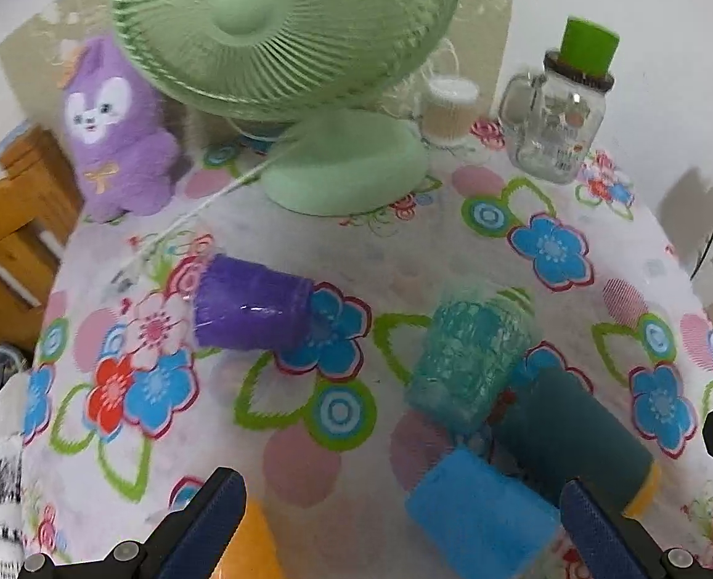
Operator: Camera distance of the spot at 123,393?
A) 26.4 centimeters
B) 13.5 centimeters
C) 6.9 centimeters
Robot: A
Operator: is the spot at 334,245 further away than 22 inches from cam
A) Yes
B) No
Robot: B
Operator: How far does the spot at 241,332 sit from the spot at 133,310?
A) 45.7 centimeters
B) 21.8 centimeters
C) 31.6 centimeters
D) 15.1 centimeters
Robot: D
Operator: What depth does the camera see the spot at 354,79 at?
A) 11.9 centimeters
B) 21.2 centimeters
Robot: B
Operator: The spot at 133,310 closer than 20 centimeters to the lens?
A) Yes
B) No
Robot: B
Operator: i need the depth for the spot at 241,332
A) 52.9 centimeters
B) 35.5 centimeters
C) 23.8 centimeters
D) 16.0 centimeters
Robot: C
